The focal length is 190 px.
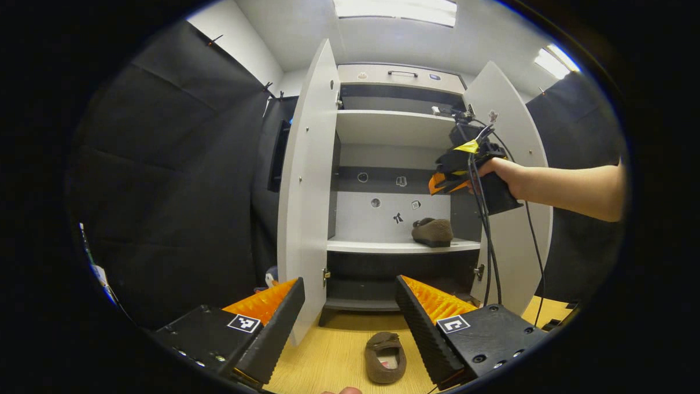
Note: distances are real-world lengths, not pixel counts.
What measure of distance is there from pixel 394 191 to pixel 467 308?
2.233 feet

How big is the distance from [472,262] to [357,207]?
0.494 m

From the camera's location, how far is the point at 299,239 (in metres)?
0.268

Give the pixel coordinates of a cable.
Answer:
(487, 242)

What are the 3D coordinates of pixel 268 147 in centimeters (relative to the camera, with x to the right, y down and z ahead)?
(-46.3, -31.4, 93.9)

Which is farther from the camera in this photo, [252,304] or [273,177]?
[273,177]

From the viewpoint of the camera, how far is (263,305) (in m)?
0.091

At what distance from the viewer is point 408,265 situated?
2.191ft

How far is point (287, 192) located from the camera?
0.744 ft

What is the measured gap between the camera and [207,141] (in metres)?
0.585

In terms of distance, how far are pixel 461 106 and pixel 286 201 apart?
68.1 cm

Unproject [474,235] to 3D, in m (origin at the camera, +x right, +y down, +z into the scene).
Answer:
(0.397, 0.139, 0.486)

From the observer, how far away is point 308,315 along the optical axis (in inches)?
11.37

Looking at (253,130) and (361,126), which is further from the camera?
(253,130)

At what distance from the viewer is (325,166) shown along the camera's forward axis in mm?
434

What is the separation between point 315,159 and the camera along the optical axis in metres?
0.338

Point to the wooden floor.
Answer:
(334, 358)

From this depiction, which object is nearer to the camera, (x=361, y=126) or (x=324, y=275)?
(x=324, y=275)

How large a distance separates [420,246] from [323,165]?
34.8 centimetres
